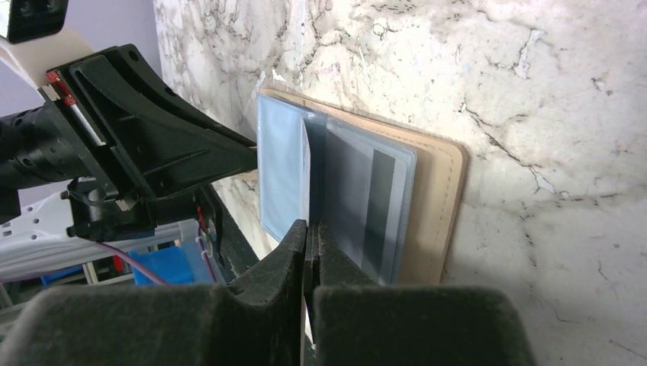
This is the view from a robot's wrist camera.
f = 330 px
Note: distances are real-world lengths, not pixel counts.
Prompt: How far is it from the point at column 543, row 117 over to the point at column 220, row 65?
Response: 28.0 cm

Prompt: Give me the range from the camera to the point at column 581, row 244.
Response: 8.2 cm

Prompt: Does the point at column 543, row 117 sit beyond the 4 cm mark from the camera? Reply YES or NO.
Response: YES

